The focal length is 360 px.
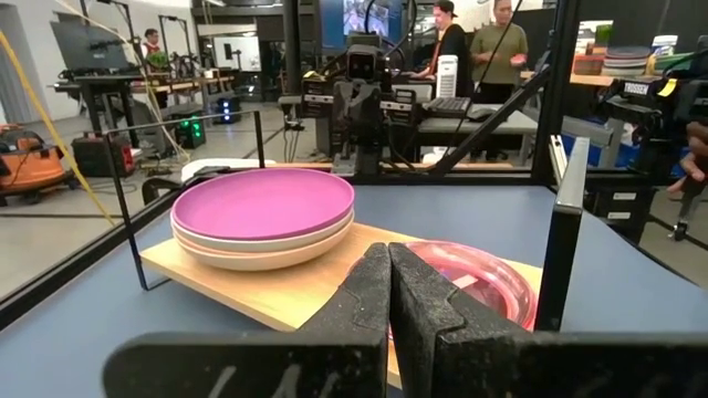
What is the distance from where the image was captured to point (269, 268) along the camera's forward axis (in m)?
0.338

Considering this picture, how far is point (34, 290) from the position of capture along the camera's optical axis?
0.388m

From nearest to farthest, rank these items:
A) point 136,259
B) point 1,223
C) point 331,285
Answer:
point 331,285 → point 136,259 → point 1,223

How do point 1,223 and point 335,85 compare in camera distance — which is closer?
point 335,85

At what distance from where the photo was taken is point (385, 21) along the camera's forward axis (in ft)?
3.751

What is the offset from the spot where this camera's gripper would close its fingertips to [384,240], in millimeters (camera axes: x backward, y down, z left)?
(-311, 25, -22)

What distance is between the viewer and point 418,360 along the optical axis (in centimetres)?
7.2

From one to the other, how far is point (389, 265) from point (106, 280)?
0.472 m

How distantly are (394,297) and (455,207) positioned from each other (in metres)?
0.575

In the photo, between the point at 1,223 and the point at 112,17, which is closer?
the point at 1,223

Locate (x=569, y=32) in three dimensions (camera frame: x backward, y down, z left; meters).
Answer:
(-0.659, -0.316, -0.394)

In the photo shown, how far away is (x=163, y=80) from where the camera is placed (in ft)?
13.956

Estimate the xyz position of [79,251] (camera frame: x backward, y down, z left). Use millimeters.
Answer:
(-459, 64, 361)

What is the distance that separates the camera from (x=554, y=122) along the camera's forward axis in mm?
716

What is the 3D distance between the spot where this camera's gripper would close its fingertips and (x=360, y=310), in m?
0.045

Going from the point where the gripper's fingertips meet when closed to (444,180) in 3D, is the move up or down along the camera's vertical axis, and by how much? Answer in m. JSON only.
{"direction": "up", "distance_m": 0.065}

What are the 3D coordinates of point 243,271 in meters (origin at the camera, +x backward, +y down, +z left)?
(-0.363, 0.070, 0.115)

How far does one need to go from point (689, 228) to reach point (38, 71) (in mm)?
6333

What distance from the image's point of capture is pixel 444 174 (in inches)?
29.98

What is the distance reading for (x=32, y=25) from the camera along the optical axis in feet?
13.094

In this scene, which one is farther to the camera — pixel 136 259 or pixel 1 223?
pixel 1 223

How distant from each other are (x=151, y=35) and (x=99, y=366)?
195.28 inches

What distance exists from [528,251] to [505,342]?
49.5cm

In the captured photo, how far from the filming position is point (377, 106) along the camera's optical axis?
22.04 inches

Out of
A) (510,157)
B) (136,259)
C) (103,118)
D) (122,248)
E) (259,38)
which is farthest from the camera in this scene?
(259,38)

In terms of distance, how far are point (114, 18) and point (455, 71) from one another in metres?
3.857

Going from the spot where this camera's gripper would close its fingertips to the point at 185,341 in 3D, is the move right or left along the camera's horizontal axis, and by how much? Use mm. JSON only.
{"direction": "left", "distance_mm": 27}
